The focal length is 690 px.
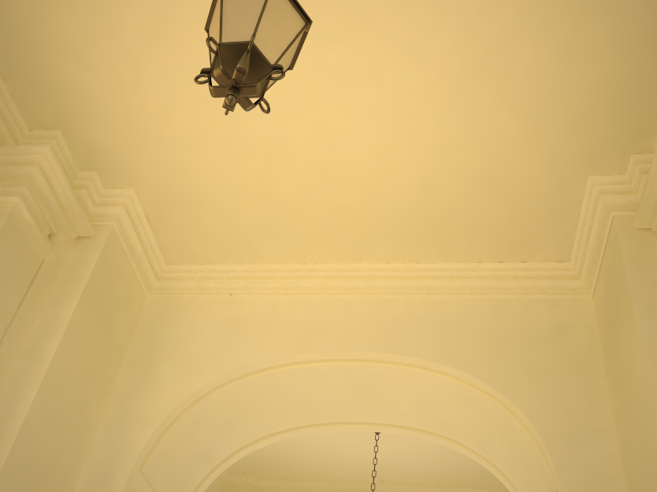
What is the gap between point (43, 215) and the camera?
20.0 ft

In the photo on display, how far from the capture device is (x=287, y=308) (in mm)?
6909

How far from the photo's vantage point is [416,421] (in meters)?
6.98

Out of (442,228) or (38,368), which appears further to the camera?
(442,228)

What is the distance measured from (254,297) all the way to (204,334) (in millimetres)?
643

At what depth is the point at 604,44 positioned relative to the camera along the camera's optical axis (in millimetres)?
5208

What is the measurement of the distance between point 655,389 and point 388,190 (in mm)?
2815

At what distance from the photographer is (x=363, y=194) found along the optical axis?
6.37 metres

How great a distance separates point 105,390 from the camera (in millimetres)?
6276

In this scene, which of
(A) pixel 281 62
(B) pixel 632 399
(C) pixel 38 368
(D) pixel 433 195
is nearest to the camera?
(A) pixel 281 62

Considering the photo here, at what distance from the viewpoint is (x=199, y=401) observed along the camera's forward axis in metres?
6.41

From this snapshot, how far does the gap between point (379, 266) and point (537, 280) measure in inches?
60.2

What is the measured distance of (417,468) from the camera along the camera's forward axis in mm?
9631

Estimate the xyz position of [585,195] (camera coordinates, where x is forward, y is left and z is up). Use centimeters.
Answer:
(604, -221, 42)

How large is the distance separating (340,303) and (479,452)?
206 cm

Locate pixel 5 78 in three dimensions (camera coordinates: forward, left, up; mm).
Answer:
(5983, 2660, 1361)

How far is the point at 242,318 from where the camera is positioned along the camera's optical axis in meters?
6.88

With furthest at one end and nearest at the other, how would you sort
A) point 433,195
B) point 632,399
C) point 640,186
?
point 433,195 → point 640,186 → point 632,399

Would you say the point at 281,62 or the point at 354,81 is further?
the point at 354,81

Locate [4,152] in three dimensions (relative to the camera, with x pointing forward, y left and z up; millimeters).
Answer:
(5914, 2684, 760)

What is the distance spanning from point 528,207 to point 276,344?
263 centimetres

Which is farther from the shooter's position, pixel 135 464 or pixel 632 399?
pixel 135 464

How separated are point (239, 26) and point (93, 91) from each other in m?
3.34
